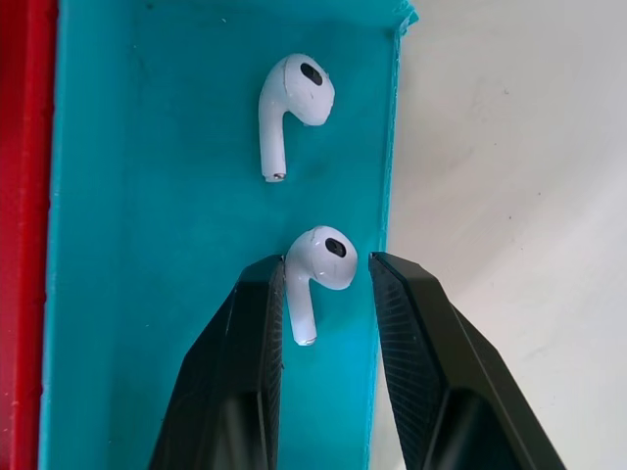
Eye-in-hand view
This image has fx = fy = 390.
Need depth of the spot at pixel <201, 254> from the camera. [centimeters]
Around 11.3 centimeters.
how far away is the spot at pixel <270, 213> from the camera in this shot
[centimeters]
Looks like 11.8 centimeters.
The spot at pixel <347, 19> is how far from the camera? [centimeters]
11.6 centimeters, roughly.
In terms of distance to the camera, which is greater: the spot at pixel <389, 87> or the spot at pixel <42, 146>?
It's the spot at pixel <389, 87>.
The spot at pixel <384, 271> or the spot at pixel <578, 160>: which one is farther away from the camera?
The spot at pixel <578, 160> is the more distant one.
